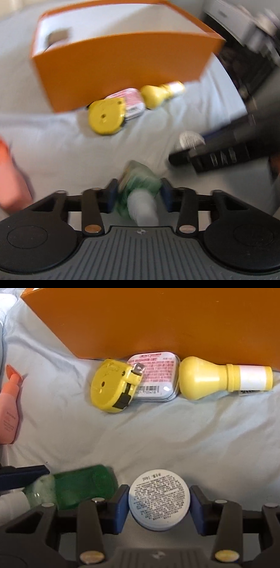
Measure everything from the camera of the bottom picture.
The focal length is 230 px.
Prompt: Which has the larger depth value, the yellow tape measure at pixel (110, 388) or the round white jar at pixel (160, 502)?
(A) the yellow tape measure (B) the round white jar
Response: (A)

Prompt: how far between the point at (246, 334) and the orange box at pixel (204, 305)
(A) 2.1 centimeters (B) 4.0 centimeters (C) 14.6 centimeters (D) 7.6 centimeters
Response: (B)

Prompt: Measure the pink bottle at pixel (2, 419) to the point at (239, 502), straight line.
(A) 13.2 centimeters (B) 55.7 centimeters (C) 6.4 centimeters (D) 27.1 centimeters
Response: (D)

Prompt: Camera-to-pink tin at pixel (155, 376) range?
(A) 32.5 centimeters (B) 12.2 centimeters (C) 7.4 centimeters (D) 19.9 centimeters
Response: (D)

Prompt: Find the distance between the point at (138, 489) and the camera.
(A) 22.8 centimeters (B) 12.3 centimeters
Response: (B)

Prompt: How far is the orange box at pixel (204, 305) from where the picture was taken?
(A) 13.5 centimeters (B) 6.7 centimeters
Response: (A)

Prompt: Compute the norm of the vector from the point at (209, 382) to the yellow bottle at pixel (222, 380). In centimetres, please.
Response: 1.1 centimeters

